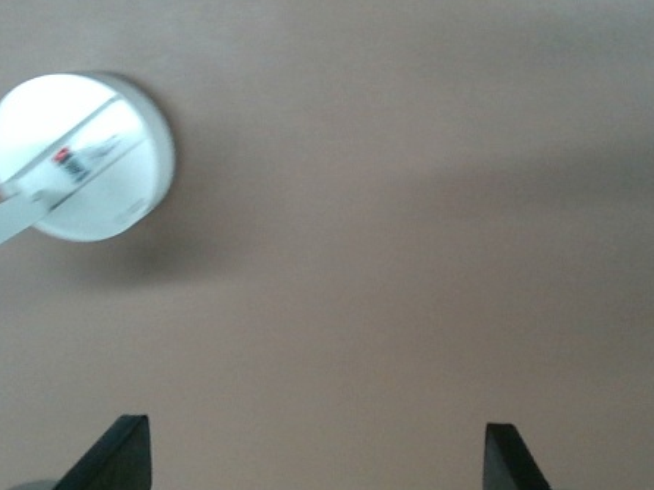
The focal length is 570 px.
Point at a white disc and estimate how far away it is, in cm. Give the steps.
Pixel: (79, 144)
Opposite edges: (16, 86), (144, 215)
Apparent span = √((144 − 16)² + (215 − 86)²) = 182 px
Real span ≈ 11.7 cm
Depth = focal length × real span / apparent span = 570 × 11.7 / 182 = 36.6 cm
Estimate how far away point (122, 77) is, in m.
0.405
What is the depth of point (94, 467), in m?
0.121
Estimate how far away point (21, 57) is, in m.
0.401
